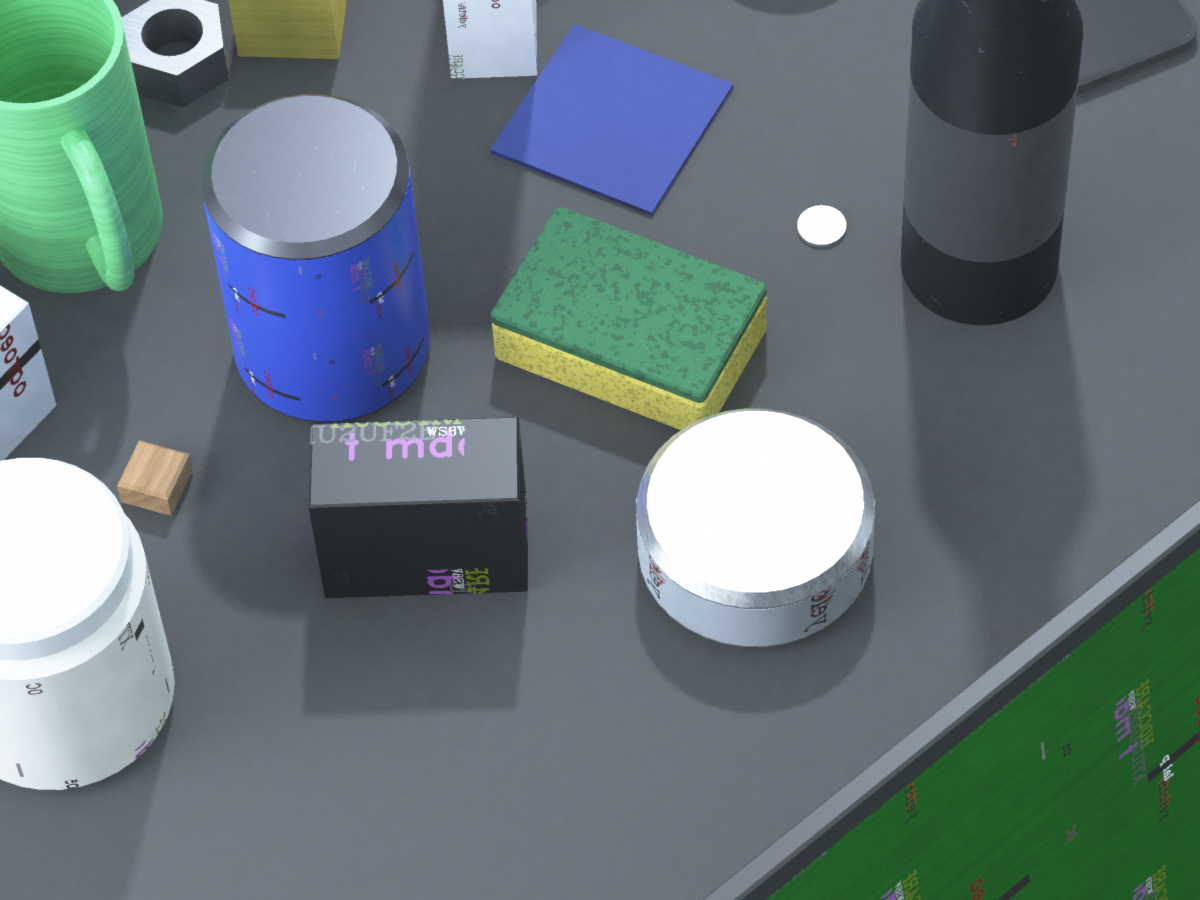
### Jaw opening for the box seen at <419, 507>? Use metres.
0.08

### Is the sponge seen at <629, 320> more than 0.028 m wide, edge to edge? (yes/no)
Yes.

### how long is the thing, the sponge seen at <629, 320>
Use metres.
0.09

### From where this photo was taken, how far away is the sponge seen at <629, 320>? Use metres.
1.42

